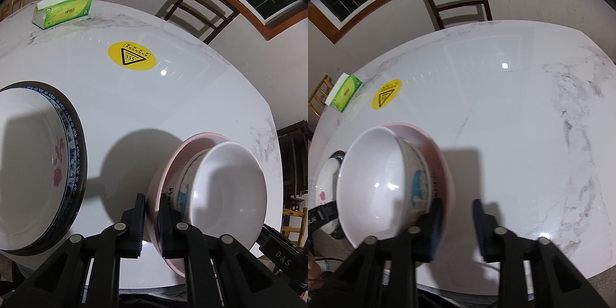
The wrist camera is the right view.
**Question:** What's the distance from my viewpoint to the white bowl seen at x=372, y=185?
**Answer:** 0.143 m

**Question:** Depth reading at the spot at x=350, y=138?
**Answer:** 0.292 m

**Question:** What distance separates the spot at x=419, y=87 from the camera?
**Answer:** 0.275 m

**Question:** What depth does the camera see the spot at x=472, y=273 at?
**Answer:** 0.138 m

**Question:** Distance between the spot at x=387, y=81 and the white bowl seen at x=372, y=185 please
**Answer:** 0.323 m

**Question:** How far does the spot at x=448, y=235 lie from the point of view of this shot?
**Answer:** 0.163 m

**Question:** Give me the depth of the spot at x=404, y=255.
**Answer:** 0.051 m

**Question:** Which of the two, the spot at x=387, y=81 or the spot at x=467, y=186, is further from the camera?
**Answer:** The spot at x=387, y=81

